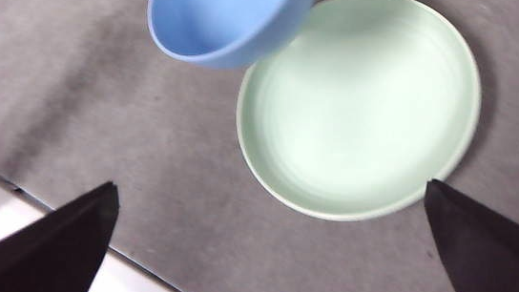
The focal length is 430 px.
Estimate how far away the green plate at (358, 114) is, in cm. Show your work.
Real size: about 19.5 cm
Edges: (272, 194), (450, 24)
Size in the image = sqrt((450 - 272)^2 + (194 - 24)^2) = 246 px
Distance = focal length * real size / size in the image = 430 * 19.5 / 246 = 34.1 cm
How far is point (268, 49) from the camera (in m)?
0.30
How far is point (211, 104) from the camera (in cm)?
44.0
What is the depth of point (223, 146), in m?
0.41
